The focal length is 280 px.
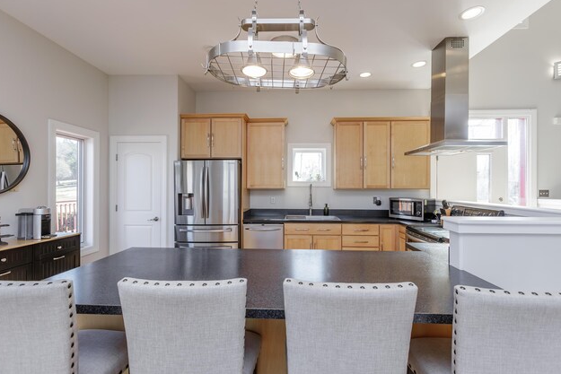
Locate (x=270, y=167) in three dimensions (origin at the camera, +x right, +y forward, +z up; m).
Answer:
(-0.14, 3.98, 0.28)

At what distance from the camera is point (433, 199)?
12.4 feet

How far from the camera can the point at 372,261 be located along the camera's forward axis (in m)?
1.62

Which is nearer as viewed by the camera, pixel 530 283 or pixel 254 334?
pixel 254 334

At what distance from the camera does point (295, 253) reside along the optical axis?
182 cm

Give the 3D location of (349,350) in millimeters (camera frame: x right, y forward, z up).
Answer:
(216, 871, -511)

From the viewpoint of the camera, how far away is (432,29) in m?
2.55

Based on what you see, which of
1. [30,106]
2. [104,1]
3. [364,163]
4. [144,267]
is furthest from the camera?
[364,163]

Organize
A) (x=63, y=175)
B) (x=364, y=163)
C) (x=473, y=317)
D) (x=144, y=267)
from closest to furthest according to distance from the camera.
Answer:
(x=473, y=317)
(x=144, y=267)
(x=63, y=175)
(x=364, y=163)

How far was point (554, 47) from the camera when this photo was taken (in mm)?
4136

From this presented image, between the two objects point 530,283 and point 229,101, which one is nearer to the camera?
point 530,283

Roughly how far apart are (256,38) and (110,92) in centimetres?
321

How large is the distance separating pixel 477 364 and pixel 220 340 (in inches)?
31.7

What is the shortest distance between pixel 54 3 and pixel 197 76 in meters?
1.66

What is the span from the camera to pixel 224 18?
7.98 ft

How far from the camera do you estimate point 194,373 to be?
913mm

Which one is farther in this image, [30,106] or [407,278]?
[30,106]

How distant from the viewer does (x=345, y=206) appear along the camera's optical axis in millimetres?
4293

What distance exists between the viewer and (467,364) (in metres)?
0.87

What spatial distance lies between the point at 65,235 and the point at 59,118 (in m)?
1.26

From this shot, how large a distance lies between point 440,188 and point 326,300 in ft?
13.1

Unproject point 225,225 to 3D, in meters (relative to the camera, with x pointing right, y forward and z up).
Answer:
(-0.70, 3.57, -0.50)

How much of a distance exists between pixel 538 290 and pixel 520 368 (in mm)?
1008
